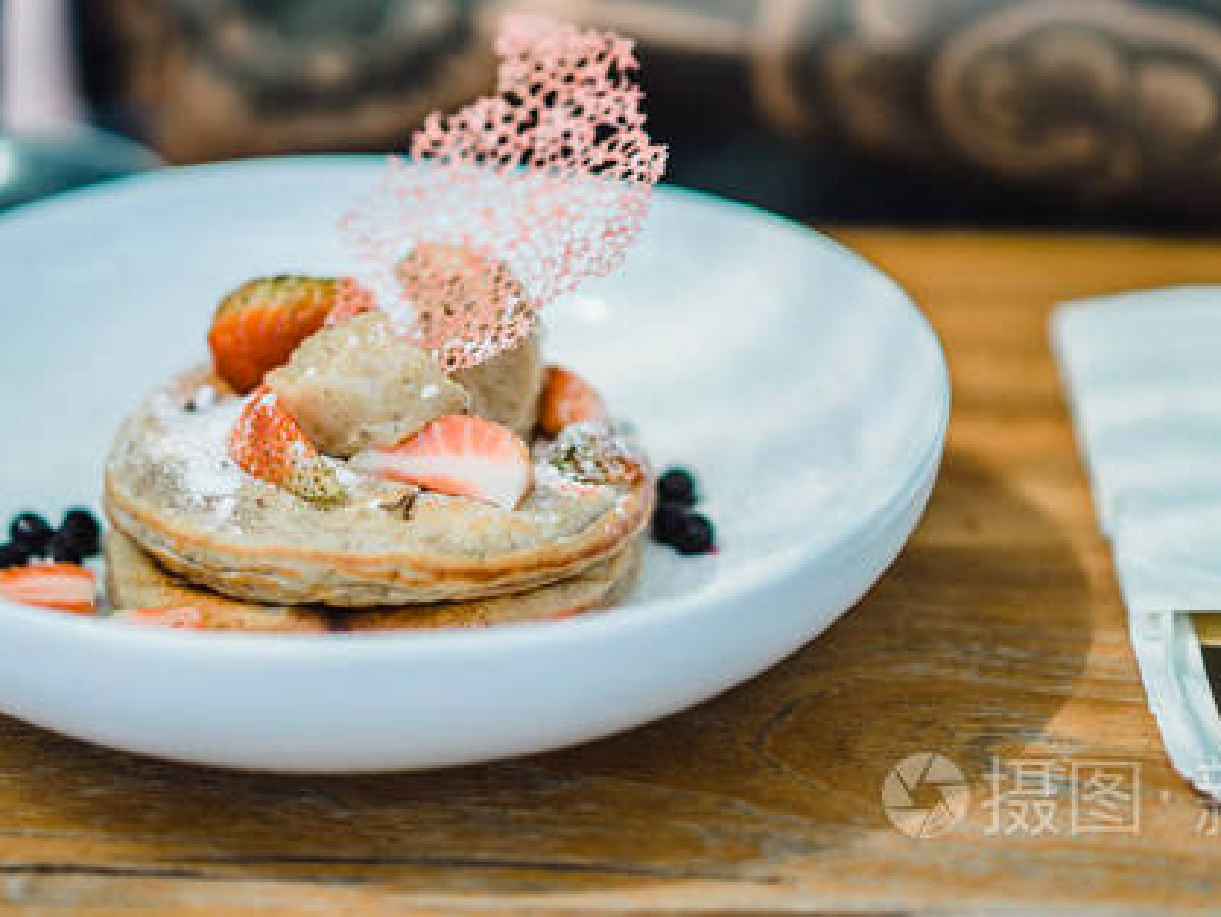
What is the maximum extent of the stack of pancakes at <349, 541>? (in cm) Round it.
10 cm

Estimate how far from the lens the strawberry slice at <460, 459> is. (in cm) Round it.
52 cm

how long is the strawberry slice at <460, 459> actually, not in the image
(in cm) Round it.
4 cm

